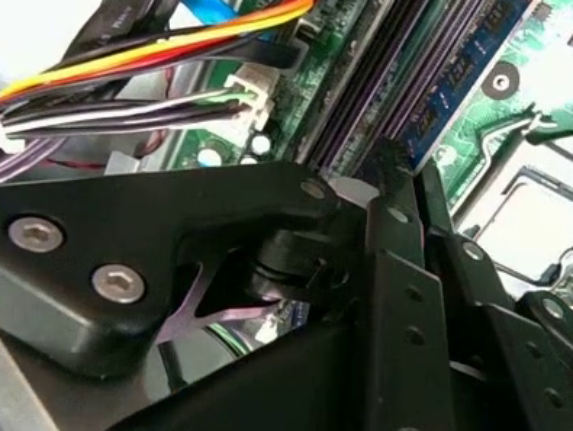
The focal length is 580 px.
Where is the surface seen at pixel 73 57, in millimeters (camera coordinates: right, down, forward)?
(-47, -35, 135)

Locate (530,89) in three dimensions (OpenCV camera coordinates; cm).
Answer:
(7.6, -3.9, 17.1)

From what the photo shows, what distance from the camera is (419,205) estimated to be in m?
0.147

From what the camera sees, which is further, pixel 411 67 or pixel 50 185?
pixel 411 67

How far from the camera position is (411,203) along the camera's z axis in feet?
0.444

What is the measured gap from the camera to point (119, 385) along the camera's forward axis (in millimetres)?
77

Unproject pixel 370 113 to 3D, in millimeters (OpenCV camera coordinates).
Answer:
(27, -32, 181)

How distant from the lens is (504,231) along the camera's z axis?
0.626ft

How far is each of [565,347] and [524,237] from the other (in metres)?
0.090

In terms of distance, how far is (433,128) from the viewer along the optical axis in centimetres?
16.1

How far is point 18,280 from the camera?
0.072 meters

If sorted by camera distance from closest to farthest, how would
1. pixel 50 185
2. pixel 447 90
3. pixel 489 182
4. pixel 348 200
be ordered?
pixel 50 185
pixel 348 200
pixel 447 90
pixel 489 182

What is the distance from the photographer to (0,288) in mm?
74

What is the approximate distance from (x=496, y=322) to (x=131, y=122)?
97 mm

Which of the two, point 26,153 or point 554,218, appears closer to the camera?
point 26,153

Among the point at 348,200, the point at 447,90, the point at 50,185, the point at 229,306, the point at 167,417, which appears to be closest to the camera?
the point at 167,417

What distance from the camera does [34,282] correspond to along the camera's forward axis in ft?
0.237

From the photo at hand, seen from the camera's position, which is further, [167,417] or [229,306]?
[229,306]

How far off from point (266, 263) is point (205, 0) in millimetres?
66

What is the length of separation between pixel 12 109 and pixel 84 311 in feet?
0.288

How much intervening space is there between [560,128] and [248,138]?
99 mm

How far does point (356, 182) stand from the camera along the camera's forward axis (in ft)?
0.473

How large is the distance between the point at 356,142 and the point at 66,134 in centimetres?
8.6
